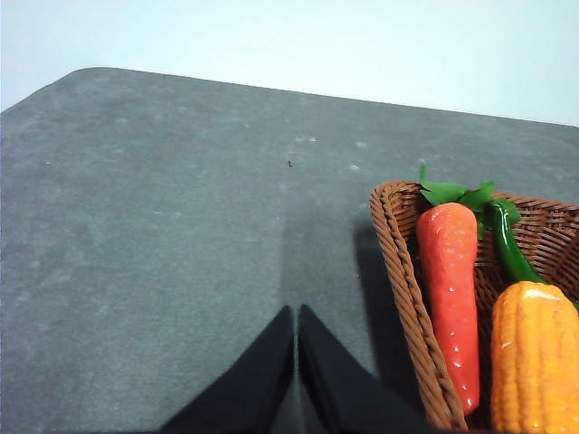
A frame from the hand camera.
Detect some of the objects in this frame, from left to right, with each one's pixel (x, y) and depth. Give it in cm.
red carrot: [447, 232], 27.5 cm
green chili pepper: [517, 268], 29.7 cm
orange corn cob: [535, 340], 21.4 cm
brown wicker basket: [547, 231], 33.7 cm

